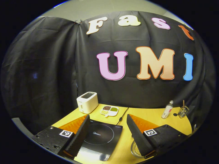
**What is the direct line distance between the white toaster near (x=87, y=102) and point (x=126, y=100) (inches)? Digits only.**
14.7

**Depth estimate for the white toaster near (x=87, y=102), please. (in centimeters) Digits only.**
56.7

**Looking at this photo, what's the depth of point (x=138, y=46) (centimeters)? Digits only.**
51.6

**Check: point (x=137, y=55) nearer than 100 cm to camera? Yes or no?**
Yes

